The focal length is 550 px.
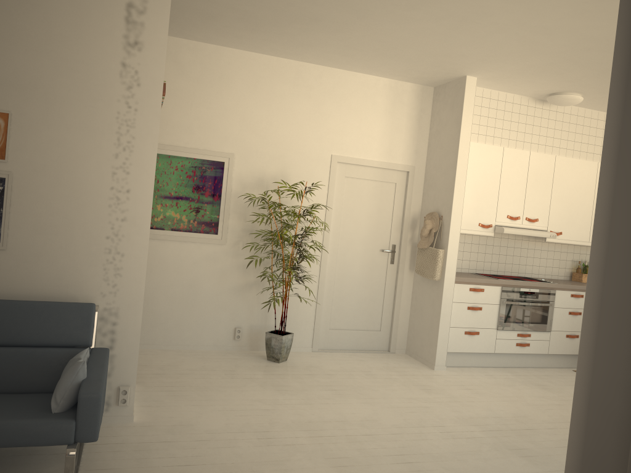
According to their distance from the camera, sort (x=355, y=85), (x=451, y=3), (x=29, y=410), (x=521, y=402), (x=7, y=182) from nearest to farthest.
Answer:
(x=29, y=410) → (x=7, y=182) → (x=451, y=3) → (x=521, y=402) → (x=355, y=85)

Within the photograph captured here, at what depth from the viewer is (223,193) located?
523 centimetres

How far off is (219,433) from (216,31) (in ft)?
10.8

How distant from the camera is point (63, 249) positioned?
323cm

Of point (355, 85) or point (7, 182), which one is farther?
point (355, 85)

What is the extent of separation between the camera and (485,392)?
4.81 meters

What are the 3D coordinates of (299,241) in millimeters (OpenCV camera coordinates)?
(-149, 88, 5177)

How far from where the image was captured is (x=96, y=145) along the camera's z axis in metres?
3.25

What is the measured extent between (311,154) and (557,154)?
9.08 ft

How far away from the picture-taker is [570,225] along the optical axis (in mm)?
6146

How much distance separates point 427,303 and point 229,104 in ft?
9.20

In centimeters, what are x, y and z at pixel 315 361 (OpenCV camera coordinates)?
(0, 124, 526)

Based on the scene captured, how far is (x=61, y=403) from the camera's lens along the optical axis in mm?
2527

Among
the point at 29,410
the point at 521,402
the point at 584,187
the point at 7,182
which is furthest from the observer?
the point at 584,187

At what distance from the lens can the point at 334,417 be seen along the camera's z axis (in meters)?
3.85

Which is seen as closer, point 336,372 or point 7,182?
point 7,182

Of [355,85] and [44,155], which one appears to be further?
[355,85]

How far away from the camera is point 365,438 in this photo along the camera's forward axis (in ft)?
11.6

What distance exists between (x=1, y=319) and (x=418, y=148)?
14.0 feet

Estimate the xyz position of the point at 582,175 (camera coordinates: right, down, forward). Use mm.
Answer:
(3008, -645, 6153)

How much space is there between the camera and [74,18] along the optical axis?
3.17 metres

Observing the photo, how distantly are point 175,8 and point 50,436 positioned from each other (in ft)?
10.6

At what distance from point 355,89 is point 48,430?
14.0 feet
